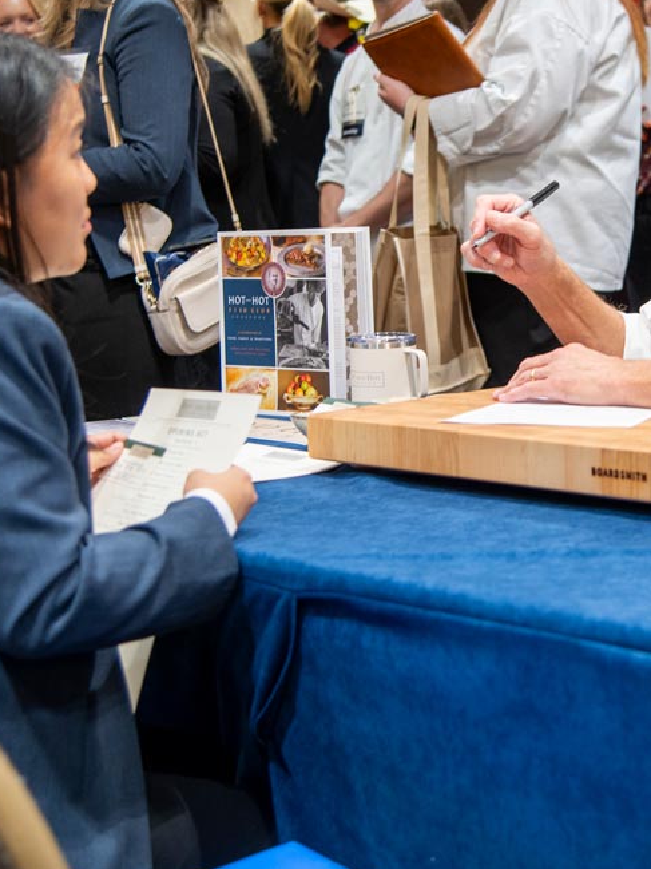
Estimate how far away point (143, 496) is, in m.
1.517
